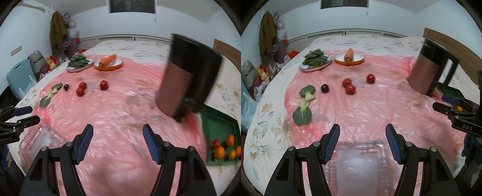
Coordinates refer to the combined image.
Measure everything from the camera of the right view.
Depth to point (437,72), please. No need to be exact. Write numbers in words.
twenty-seven centimetres
Depth to point (333,57), please. No need to be exact. Write numbers in words.
forty-eight centimetres
Depth to point (283,94), please. No need to be exact. Write numbers in words.
twenty-seven centimetres
Depth to point (283,117), please. No need to be exact. Write numbers in words.
twenty-one centimetres
Depth to point (349,165), please. No need to be exact. Write numbers in words.
sixteen centimetres
